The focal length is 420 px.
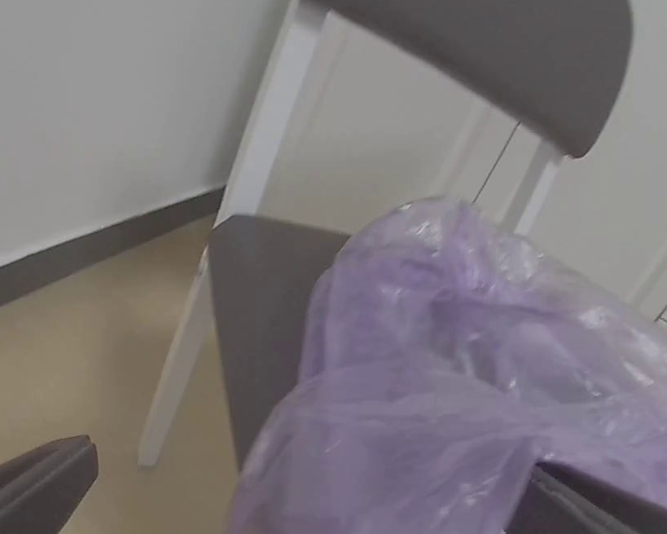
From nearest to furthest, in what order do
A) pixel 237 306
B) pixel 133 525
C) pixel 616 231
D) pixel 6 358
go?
pixel 237 306, pixel 133 525, pixel 6 358, pixel 616 231

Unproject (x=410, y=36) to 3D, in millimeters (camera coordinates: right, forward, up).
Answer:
(63, 301, 178)

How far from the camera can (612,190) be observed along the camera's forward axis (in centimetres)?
62.7

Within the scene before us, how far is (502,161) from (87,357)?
0.773m

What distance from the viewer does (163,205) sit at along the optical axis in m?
0.961

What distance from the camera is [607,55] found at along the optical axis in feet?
1.267

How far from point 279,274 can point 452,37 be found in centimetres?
23.3

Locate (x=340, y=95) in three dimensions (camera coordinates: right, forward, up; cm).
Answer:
(1.7, 72.1, 30.5)

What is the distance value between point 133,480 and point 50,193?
49.0cm

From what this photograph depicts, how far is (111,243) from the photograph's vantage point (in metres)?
0.846

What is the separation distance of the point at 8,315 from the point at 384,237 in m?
0.709

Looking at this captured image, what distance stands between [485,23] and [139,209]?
0.809 m

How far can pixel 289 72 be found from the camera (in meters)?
0.305

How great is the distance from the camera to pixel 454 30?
0.306 meters

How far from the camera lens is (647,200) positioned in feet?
2.008

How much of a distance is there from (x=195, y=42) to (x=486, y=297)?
774 millimetres

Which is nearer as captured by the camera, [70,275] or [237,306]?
[237,306]

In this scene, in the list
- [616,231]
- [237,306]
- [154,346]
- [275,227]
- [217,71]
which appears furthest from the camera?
[217,71]

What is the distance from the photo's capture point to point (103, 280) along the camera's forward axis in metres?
0.808

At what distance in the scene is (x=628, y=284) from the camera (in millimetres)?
666

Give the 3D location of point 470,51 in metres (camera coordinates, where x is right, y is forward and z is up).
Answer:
(0.118, 0.323, 0.177)

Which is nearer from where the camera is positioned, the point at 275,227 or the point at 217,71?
the point at 275,227
